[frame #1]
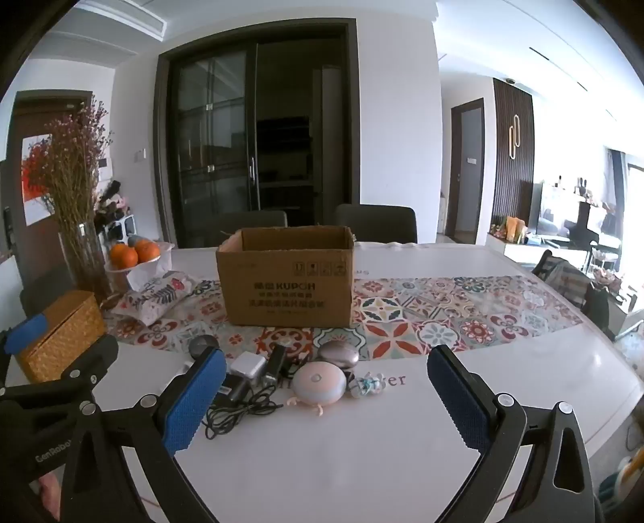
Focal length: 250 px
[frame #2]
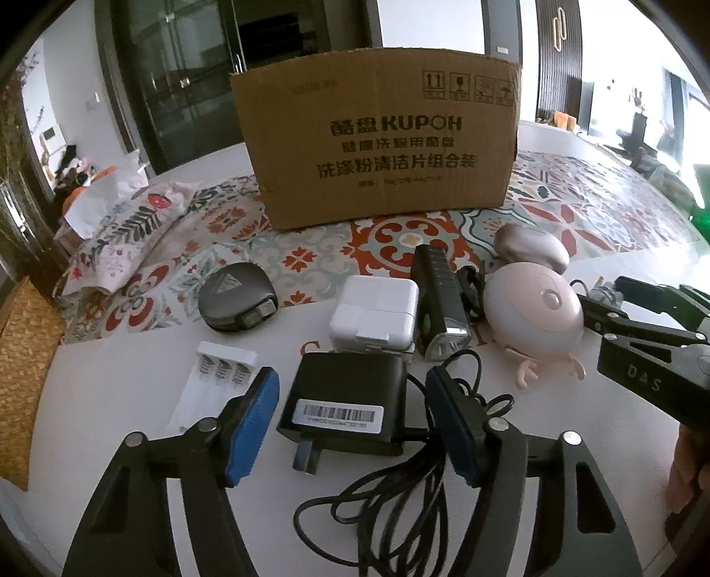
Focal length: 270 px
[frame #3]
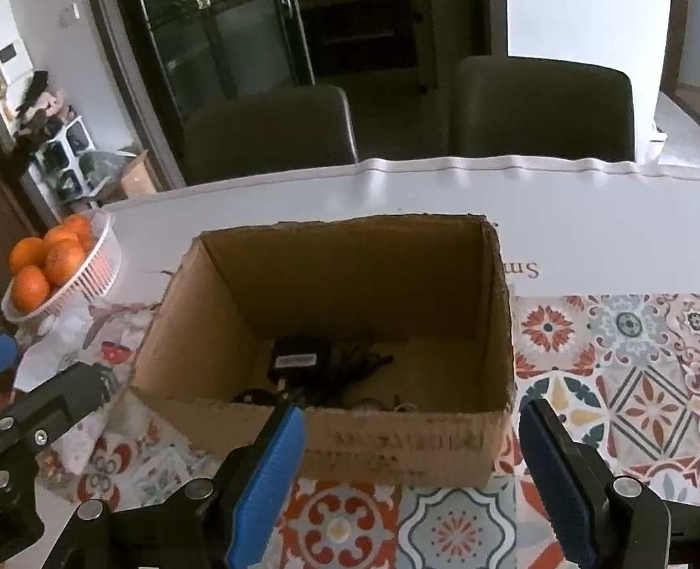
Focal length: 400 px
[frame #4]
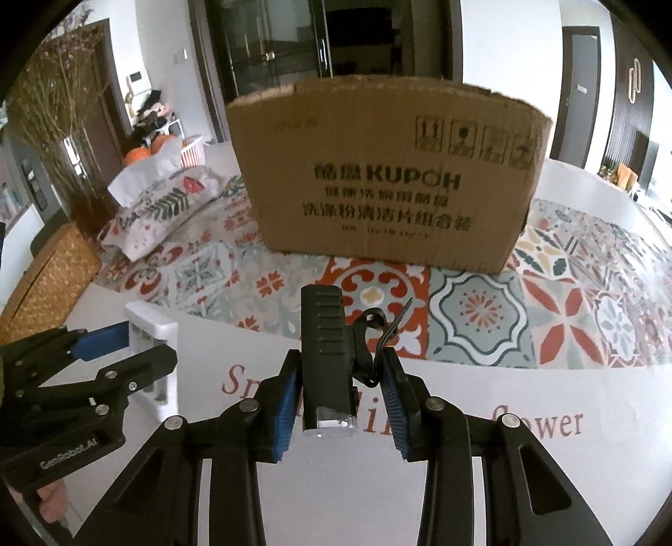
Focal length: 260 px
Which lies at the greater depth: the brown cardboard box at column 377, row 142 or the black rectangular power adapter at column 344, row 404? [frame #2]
The brown cardboard box

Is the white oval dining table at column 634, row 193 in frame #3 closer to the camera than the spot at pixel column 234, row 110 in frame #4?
No

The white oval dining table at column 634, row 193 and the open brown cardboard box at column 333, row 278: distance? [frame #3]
0.46 metres

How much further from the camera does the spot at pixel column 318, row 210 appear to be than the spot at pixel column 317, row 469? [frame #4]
0.07 metres

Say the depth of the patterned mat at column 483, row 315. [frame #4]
0.18 metres

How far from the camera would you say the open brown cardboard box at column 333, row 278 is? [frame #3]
0.33 metres

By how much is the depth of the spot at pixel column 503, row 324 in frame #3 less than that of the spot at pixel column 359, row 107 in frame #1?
1.13 metres

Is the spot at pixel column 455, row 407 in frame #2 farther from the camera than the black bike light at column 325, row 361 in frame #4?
No

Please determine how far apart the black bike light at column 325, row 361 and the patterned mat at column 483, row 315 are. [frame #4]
0.15 metres

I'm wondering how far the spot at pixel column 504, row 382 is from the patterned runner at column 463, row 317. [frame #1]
0.18 metres

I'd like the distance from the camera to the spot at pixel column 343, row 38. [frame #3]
2.58 metres

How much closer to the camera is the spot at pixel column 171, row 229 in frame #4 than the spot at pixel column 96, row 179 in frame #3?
1.27 metres

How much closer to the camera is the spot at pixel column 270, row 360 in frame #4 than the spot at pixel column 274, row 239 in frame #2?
0.06 metres

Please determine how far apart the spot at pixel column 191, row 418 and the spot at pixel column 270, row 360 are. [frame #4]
0.08 metres

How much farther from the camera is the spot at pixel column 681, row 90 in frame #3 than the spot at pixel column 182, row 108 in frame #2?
1.21 metres

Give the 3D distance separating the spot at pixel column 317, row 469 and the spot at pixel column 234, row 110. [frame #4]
0.24 metres

